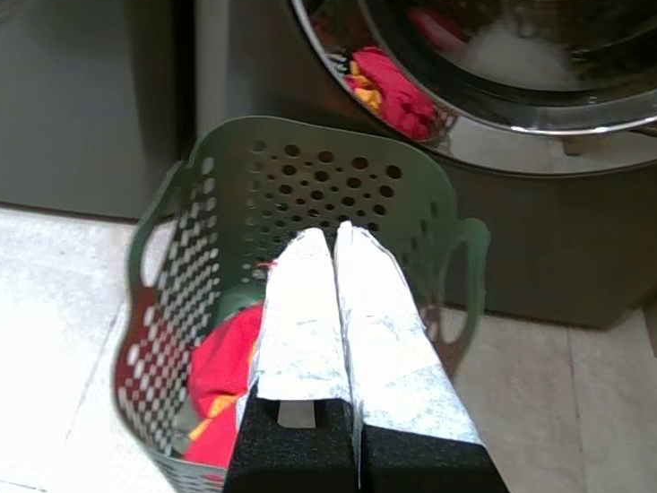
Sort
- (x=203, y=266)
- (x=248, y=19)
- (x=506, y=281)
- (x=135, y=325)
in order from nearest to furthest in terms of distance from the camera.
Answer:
1. (x=135, y=325)
2. (x=248, y=19)
3. (x=203, y=266)
4. (x=506, y=281)

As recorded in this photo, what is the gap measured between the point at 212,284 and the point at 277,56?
12.17 inches

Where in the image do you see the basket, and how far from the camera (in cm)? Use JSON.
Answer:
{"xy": [327, 174], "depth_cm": 67.9}

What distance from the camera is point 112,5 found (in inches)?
23.62

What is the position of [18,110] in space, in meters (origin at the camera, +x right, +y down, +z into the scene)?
(-0.395, -0.173, 0.710)

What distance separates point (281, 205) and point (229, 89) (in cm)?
15.4

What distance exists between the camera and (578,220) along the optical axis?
2.343ft

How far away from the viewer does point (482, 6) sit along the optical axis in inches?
21.22

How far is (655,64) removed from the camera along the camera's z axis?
566mm

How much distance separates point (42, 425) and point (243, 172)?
40.0 cm

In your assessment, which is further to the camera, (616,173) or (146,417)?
(616,173)

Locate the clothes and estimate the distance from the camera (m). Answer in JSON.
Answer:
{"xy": [223, 366], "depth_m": 0.656}

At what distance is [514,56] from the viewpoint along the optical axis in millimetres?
575

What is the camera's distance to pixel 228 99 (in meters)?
0.66

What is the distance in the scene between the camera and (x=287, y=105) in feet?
2.12

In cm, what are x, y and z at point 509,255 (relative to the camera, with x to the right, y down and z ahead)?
(23.4, 1.2, 77.8)

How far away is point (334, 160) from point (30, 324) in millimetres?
472

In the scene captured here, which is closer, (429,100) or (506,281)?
(429,100)

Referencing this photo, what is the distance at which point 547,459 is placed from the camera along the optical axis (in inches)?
30.86
